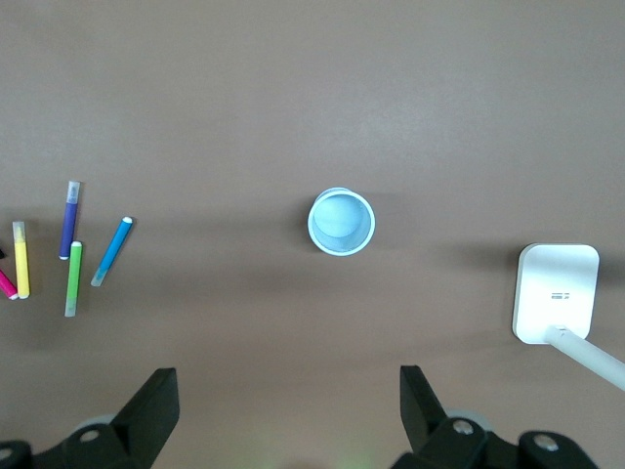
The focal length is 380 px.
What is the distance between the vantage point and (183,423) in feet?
2.25

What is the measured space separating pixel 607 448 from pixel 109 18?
1.10 metres

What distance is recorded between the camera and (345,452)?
0.69m

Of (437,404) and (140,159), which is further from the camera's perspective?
(140,159)

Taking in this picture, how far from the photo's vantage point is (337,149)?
59.1 cm

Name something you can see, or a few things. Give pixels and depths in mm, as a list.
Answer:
- light blue cup (341, 222): 606 mm

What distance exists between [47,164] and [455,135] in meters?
0.65

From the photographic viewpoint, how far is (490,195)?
597mm

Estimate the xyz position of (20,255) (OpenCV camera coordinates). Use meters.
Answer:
(-0.490, 0.032, 0.625)

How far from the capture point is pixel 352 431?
26.65 inches

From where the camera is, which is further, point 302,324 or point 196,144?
point 302,324

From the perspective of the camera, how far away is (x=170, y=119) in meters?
0.59

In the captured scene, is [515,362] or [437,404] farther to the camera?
[515,362]

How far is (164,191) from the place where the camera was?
2.004ft

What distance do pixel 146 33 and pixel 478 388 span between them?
793 millimetres

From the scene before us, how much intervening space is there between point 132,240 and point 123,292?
0.09m

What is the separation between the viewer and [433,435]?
0.346 ft

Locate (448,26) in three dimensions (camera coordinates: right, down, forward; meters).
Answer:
(0.199, -0.310, 0.555)
